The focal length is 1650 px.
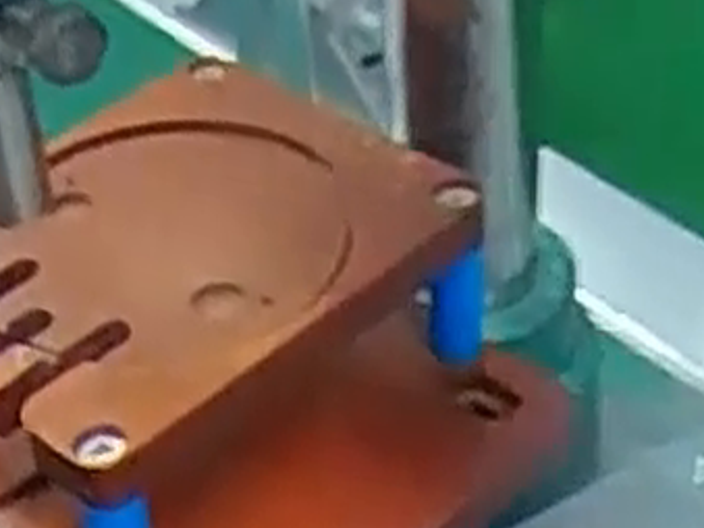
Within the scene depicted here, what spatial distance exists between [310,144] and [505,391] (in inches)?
2.15

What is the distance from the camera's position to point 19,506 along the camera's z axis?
271 mm

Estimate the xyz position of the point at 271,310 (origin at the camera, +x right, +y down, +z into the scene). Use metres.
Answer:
(-0.013, 0.007, 0.259)

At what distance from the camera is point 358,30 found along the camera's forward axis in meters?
0.458

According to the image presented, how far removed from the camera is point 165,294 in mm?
266

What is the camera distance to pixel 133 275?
272mm

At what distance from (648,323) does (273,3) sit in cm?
14.3

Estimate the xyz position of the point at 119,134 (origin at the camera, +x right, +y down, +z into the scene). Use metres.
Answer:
(-0.042, -0.023, 0.294)

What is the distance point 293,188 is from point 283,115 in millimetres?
16

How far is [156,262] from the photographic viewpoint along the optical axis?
0.896 ft

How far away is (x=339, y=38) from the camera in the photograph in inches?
17.75

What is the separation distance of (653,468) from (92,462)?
14.9cm

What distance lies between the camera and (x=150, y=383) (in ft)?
0.802

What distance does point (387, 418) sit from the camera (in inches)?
11.49

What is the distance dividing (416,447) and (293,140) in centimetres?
5.8

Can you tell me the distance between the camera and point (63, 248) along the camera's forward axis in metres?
0.277

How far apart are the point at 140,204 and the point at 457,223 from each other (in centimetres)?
5.5

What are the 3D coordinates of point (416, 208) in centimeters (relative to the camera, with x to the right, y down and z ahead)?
(1.0, -0.9, 27.1)
